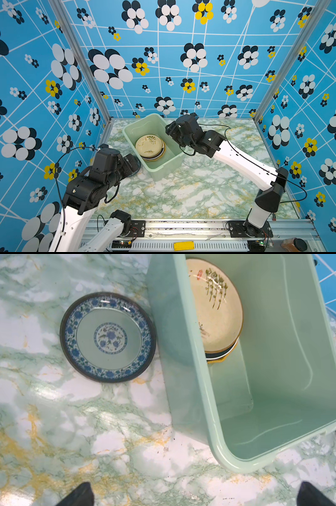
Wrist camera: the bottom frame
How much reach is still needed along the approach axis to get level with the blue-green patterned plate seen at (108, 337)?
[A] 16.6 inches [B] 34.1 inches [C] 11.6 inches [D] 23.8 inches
[C] 11.6 inches
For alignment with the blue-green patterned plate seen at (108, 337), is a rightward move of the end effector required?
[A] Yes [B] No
[B] No
